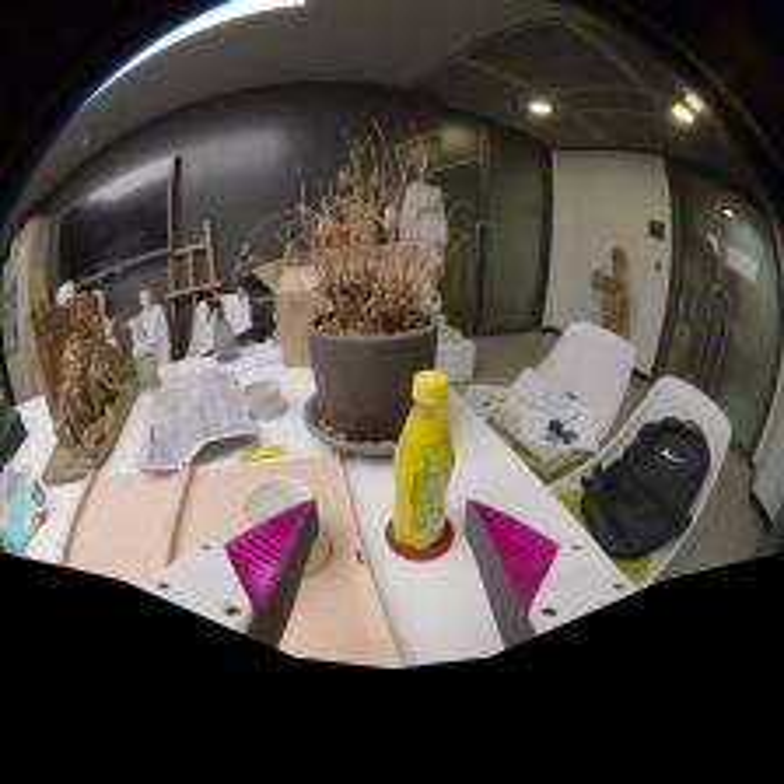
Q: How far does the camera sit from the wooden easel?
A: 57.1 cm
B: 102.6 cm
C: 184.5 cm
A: C: 184.5 cm
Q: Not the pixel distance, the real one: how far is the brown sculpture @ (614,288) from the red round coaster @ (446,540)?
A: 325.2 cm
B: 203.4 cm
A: A: 325.2 cm
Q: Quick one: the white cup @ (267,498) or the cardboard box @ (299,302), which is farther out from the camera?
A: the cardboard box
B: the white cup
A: A: the cardboard box
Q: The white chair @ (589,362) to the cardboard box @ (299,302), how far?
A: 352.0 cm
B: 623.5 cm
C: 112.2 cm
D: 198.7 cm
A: C: 112.2 cm
